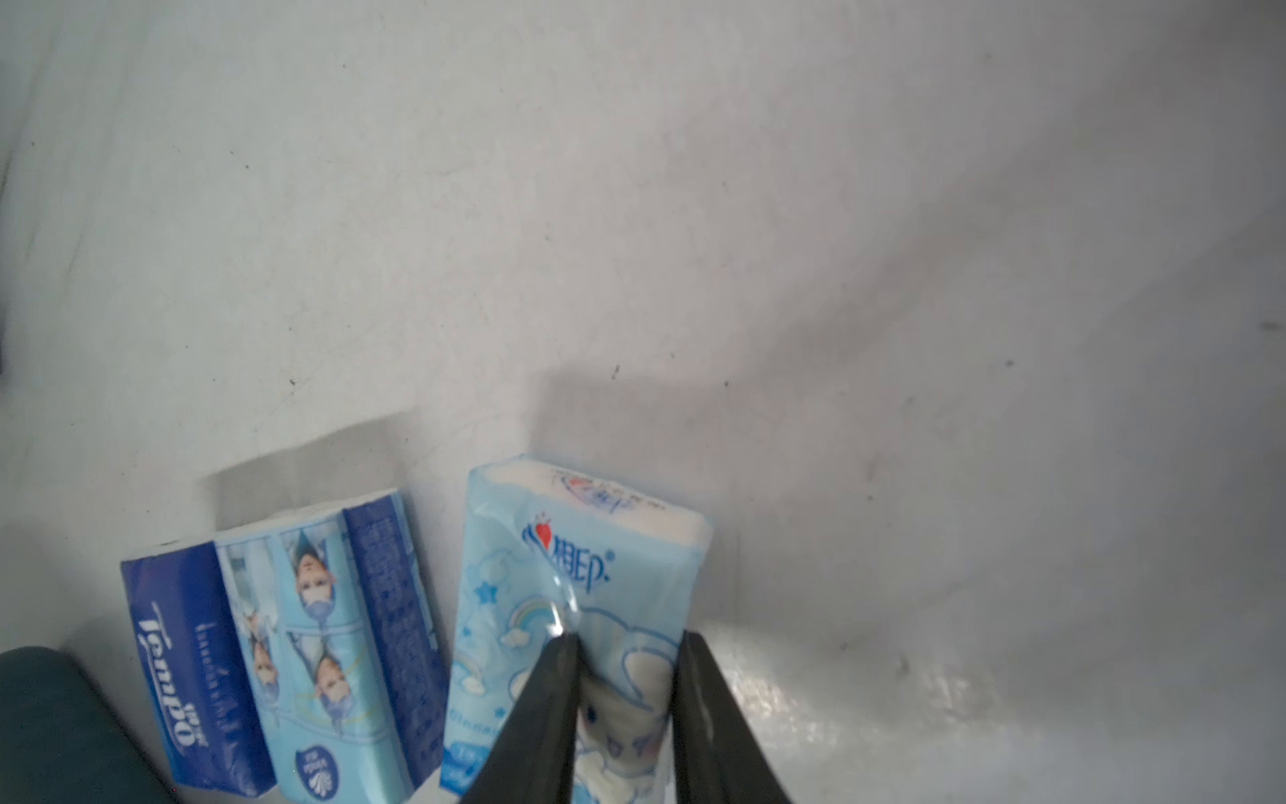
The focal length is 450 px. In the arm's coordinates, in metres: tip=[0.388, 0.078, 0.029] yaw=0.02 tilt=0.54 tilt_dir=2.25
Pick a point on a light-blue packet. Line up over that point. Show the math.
Light-blue packet: pixel (583, 556)
Spot straight below the gripper: (626, 658)
Gap right in the image ≈ -0.003 m
Gap up in the image ≈ 0.025 m
Image right, in the arm's axes = (cos(yaw), sin(yaw)) = (cos(0.02), sin(0.02)) = (1.000, 0.020)
Image up, in the arm's axes = (-sin(yaw), cos(yaw)) = (-0.020, 1.000)
Move = gap right * image right + gap up * image up = -0.003 * (1.000, 0.020) + 0.025 * (-0.020, 1.000) = (-0.004, 0.025) m
Target = tip + move = (0.388, 0.078) + (-0.004, 0.025) = (0.384, 0.103) m
Distance to move = sqrt((-0.004)^2 + 0.025^2) = 0.025 m
Lined up before the move (within 0.02 m)? 0.025 >= 0.02, so no
